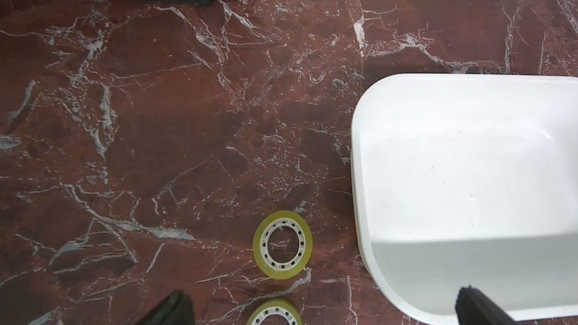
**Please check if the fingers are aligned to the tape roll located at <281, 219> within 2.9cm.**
Nope

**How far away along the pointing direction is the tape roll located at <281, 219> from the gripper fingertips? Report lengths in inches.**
4.3

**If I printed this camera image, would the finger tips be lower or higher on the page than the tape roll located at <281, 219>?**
Lower

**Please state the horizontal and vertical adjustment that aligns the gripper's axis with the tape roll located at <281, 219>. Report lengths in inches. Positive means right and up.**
[-1.3, -2.5]

